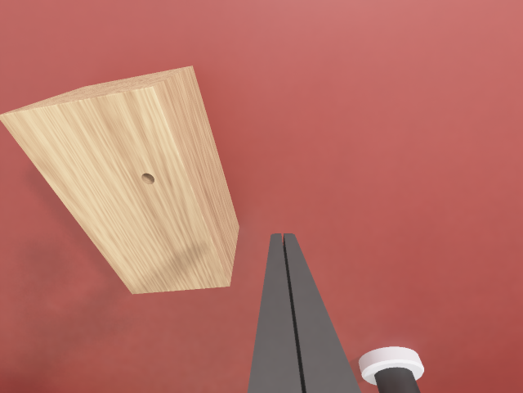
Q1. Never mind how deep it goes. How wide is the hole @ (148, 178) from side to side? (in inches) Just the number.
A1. 0.3

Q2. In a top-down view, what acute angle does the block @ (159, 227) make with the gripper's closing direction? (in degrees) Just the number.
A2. 80

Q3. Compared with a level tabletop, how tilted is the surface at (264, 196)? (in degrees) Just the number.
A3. 0

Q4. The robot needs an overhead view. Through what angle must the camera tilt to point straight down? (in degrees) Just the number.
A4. 35

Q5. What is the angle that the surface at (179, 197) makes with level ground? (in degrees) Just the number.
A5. 0

